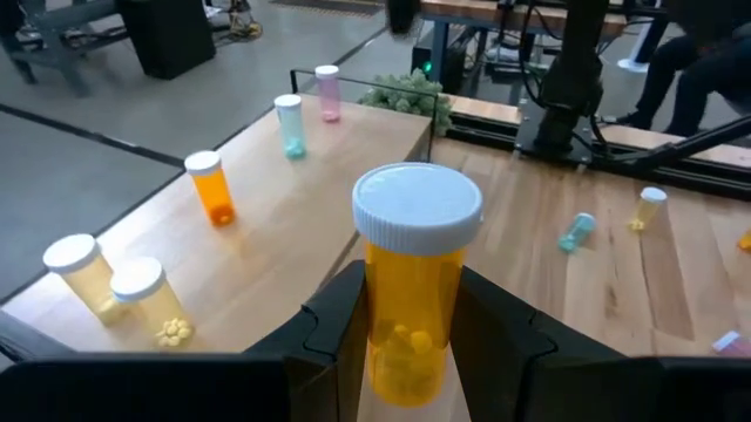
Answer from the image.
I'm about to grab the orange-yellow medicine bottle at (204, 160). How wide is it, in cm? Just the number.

2.3

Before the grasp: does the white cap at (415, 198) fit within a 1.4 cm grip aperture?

No.

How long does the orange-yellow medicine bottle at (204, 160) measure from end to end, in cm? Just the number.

6.3

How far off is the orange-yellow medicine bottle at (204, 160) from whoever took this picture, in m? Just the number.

0.291

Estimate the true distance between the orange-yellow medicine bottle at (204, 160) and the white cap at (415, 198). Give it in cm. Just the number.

25.3

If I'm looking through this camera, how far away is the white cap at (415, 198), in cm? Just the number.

8.5

